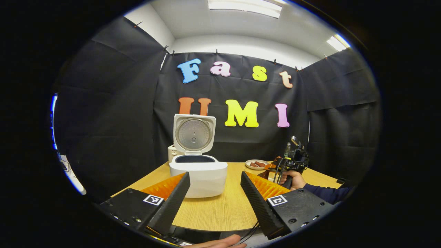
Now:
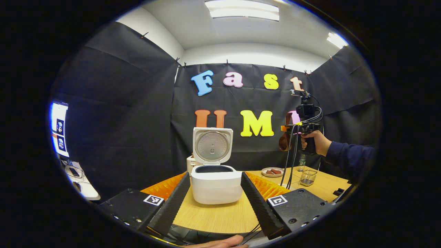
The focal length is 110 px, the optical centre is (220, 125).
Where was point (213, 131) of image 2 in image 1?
[195, 118]
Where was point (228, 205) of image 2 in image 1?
[211, 198]
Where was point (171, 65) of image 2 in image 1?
[159, 53]
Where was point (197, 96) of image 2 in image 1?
[182, 83]
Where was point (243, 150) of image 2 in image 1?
[226, 140]
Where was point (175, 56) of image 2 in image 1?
[164, 44]
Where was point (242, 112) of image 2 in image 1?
[227, 101]
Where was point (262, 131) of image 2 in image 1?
[247, 121]
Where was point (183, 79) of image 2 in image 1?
[169, 66]
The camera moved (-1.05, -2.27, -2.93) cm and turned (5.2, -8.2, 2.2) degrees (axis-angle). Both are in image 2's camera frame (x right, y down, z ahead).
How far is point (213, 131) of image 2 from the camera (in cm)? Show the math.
Match in image 1: (195, 118)
Lens distortion: small
With the camera's turn undone = (195, 118) rotated by (-5.2, 8.2, -2.2) degrees = (211, 129)
Parallax in x = 211 - 213 = -2 px, too small to triangulate
Depth ≈ 59.8 cm
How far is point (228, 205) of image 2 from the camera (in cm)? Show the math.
Match in image 1: (211, 198)
Lens distortion: too large to triangulate
Depth ≈ 35.9 cm
